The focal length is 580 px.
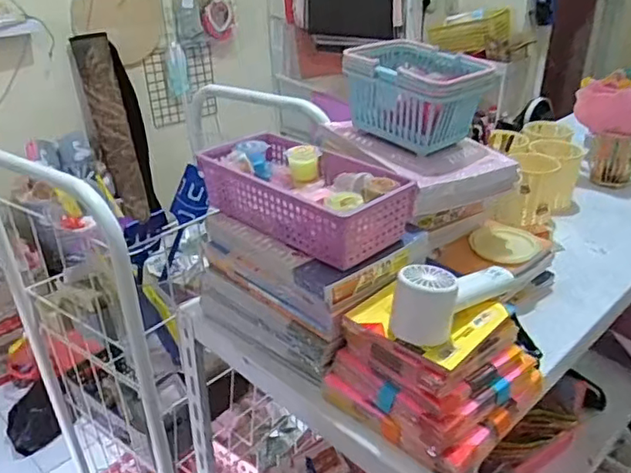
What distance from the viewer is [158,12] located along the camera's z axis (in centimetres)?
250.9

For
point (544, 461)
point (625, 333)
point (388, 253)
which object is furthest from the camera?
point (625, 333)

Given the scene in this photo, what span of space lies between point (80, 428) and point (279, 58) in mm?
2064

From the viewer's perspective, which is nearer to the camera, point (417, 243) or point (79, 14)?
point (417, 243)

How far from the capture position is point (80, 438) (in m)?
1.19

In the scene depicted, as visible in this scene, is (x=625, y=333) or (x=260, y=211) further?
(x=625, y=333)

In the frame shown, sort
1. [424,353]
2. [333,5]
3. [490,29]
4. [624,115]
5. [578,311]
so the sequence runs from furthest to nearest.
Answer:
[333,5] > [490,29] > [624,115] > [578,311] > [424,353]

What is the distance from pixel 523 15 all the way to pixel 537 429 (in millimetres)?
1553

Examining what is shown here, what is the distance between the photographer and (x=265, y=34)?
9.206ft

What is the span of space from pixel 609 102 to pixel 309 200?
0.67 metres

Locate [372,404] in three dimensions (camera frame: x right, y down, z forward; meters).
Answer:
(0.055, 0.163, 0.561)

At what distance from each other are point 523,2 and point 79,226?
174.9 cm

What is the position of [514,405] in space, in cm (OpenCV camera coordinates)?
(19.4, 16.5, 56.6)

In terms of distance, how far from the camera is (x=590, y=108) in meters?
1.01

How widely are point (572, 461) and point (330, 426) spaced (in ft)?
2.32

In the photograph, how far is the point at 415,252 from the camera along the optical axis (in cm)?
63.7

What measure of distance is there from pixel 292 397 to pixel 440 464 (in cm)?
18.0

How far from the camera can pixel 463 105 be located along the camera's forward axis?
0.68 meters

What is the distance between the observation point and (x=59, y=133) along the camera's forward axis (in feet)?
7.75

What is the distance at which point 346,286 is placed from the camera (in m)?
0.57

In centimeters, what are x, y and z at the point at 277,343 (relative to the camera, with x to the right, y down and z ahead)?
(-4.2, 11.8, 64.1)

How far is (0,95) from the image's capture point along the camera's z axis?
221.4cm

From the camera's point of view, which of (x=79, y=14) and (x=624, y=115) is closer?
(x=624, y=115)
